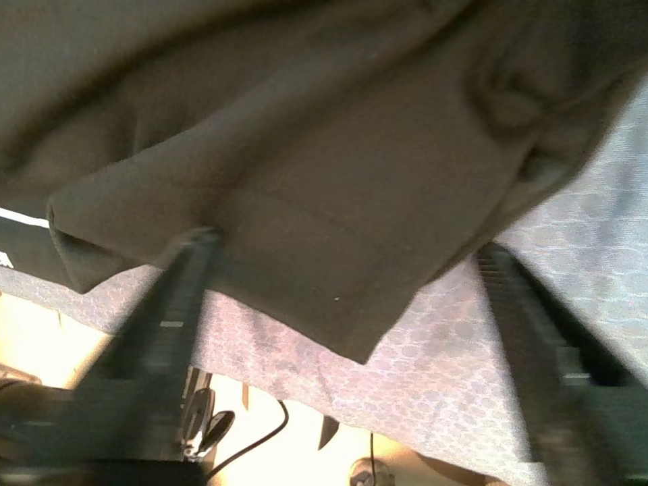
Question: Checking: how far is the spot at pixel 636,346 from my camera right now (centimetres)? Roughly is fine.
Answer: 13

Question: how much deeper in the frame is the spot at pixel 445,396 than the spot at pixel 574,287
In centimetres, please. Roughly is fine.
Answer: 5

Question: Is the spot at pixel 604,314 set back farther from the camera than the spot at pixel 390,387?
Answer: No.

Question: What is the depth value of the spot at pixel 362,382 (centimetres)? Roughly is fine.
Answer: 18

